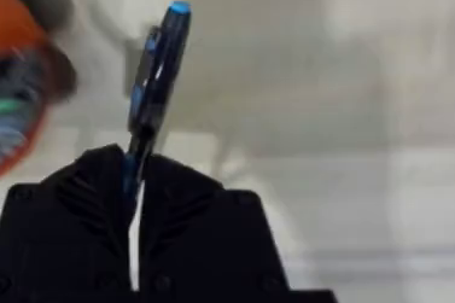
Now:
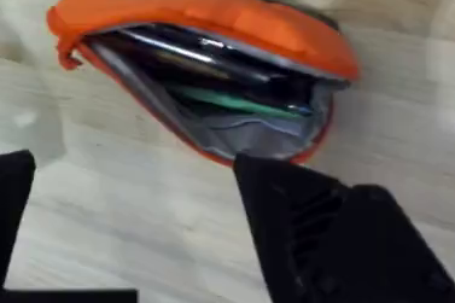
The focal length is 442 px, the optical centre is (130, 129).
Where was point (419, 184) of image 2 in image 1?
[194, 122]
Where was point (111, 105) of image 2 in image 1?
out of view
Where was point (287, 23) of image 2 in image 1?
out of view
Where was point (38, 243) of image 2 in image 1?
out of view
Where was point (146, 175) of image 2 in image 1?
out of view
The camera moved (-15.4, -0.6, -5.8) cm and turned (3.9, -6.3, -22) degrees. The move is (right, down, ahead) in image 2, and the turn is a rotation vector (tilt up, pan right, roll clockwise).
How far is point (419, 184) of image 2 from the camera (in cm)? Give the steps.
Same point in image 1: (194, 122)
Lens distortion: small
Corrected for the turn = (194, 122) rotated by (-3.9, 6.3, 22) degrees = (236, 186)
Disparity in x = 236 - 419 = -183 px
Pixels from centre = 236 - 130 = 106 px
Depth = (focal length × move right - pixels from centre × move ahead) / disparity = (442 × (-15.4) - 106 × (-5.8)) / (-183) = (-6806.8 - (-614.8)) / (-183) = -6192 / (-183) = 33.8 cm
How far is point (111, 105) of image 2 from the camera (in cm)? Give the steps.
Same point in image 1: out of view, so can't triangulate
Depth by eye ≈ 41.6 cm
